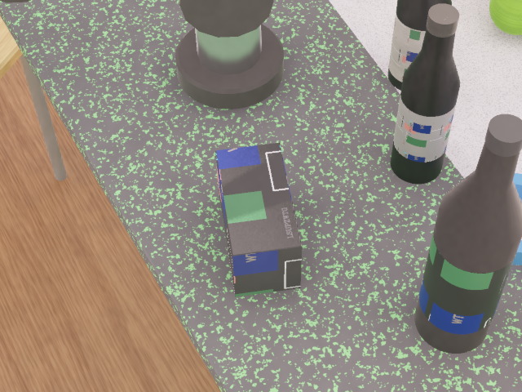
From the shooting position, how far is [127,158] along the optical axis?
1.122 metres

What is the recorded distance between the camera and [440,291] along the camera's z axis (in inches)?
35.10

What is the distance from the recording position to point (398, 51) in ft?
3.743

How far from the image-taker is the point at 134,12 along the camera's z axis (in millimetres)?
1275

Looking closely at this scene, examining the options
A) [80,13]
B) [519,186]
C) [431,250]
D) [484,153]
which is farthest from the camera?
[80,13]

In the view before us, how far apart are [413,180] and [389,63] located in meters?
0.173

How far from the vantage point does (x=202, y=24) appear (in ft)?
3.500

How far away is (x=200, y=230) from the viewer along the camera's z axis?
1.059m

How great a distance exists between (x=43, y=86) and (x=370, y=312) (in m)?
0.522

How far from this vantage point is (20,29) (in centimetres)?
125.8

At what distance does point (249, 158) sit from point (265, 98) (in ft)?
0.569

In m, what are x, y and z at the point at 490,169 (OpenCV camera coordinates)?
(0.185, -0.021, 0.768)

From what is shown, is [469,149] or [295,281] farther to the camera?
[469,149]

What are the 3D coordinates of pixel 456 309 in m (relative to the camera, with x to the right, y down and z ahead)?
(0.184, 0.106, 0.897)

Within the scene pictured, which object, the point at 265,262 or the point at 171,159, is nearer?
the point at 265,262

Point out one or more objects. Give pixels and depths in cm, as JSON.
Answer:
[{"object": "box", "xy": [258, 220], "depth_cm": 96.9}]

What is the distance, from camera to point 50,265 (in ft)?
6.962

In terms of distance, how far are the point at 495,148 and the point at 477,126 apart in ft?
1.339
